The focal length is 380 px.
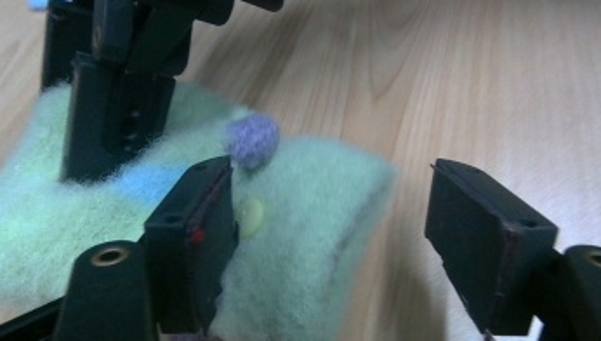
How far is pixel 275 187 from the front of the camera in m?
0.11

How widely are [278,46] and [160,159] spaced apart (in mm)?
110

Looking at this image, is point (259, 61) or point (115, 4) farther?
point (259, 61)

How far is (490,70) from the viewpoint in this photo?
0.16 m

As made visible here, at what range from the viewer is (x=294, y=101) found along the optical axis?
0.16 meters

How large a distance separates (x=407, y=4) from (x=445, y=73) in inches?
2.09

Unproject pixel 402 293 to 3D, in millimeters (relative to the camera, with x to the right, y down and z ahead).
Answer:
(30, 36, 112)

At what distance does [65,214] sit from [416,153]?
114 millimetres

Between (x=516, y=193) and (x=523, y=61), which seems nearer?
(x=516, y=193)

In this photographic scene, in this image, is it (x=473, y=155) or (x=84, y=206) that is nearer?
(x=84, y=206)

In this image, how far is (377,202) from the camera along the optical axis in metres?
0.12

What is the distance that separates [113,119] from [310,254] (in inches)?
2.55

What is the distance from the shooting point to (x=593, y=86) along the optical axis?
0.14 m

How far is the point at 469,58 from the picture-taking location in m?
0.16

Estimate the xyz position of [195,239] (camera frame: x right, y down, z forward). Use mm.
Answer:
(-19, 12, 68)

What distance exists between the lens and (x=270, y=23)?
19.9 centimetres

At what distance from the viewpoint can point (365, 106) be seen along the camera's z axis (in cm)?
15.6

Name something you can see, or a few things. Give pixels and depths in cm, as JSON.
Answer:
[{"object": "cloth", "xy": [311, 218], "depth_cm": 11.0}, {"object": "purple pom-pom", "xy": [252, 138], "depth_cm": 12.0}]
